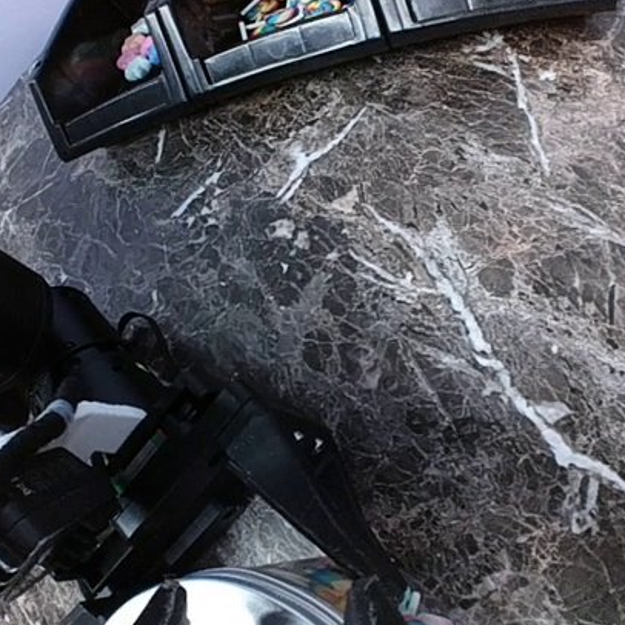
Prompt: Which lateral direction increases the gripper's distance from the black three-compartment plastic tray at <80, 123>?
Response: right

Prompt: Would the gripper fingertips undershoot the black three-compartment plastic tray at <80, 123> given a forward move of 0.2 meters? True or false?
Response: true

